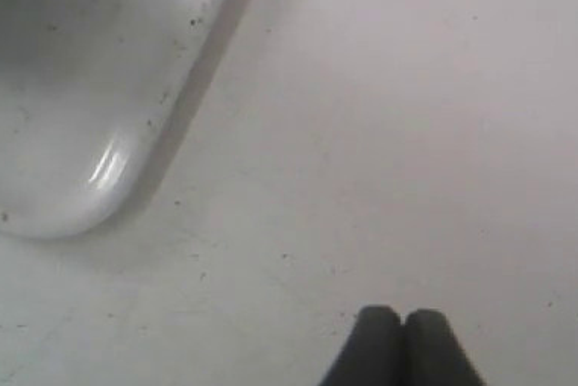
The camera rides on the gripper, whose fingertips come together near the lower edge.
| end effector to the tray at (102, 167) axial | 0.167 m |
| hand lateral shift for the tray at (102, 167) | left by 0.111 m |
